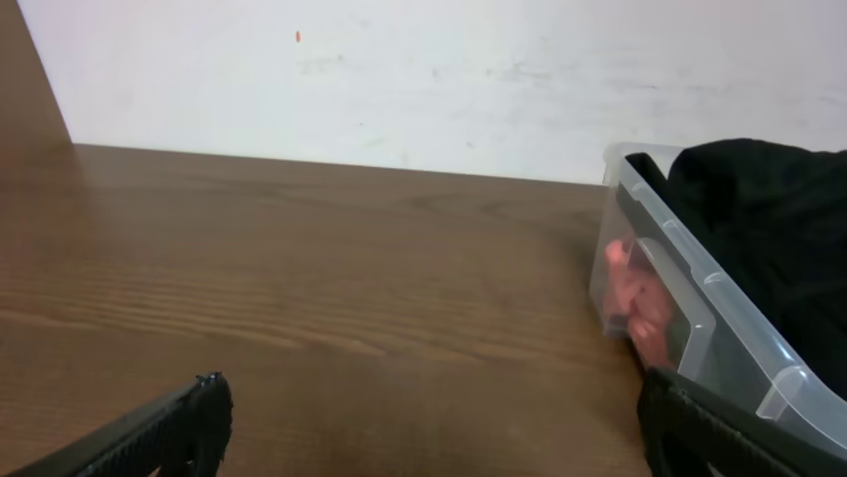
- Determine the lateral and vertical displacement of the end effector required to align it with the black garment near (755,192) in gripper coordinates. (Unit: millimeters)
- The gripper should go 239 millimeters to the right and 34 millimeters down.
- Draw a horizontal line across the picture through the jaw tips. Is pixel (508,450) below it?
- Yep.
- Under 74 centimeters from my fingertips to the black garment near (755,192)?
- yep
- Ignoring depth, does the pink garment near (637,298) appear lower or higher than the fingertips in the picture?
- In the picture, the pink garment near (637,298) appears higher than the fingertips.
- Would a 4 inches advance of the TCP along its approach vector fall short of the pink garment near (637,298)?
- yep
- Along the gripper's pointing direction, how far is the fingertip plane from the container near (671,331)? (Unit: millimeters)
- It's 147 millimeters.
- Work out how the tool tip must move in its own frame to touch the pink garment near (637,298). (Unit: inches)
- Measured from the fingertips in the gripper frame, the pink garment near (637,298) lies 6.1 inches to the right, 4.1 inches down and 7.6 inches forward.
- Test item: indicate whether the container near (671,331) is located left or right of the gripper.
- Right.
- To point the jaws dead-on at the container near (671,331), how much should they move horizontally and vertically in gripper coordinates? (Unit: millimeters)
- To center the container near (671,331) on the tool axis, the gripper moves 156 millimeters to the right and 100 millimeters down.
